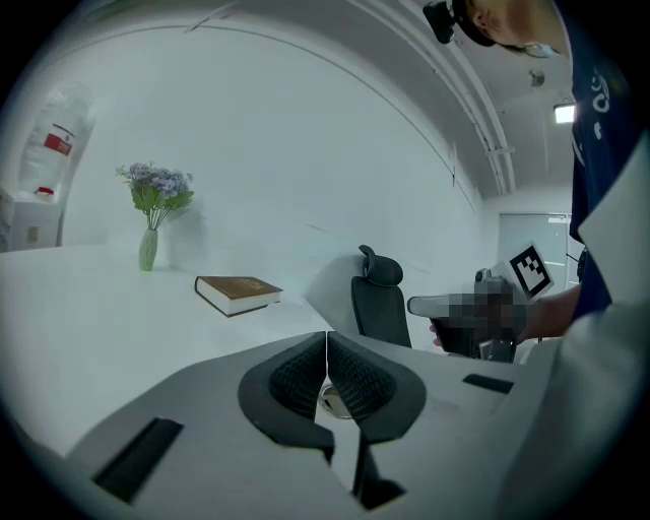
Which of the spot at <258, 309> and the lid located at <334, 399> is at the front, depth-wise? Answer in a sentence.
The nearer to the camera, of the spot at <258, 309> and the lid located at <334, 399>, is the lid located at <334, 399>.

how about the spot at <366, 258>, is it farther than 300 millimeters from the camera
Yes

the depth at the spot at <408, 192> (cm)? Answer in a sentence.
Looking through the camera, the spot at <408, 192> is about 93.1 centimeters away.

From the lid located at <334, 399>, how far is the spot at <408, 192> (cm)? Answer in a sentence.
In the real scene, the lid located at <334, 399> and the spot at <408, 192> are separated by 114.7 centimeters, point to point.

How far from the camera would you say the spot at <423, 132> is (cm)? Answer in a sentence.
Seen from the camera, the spot at <423, 132> lies at a depth of 99.6 centimeters.

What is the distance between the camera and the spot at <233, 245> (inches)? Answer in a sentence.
The spot at <233, 245> has a depth from the camera of 21.1 inches.

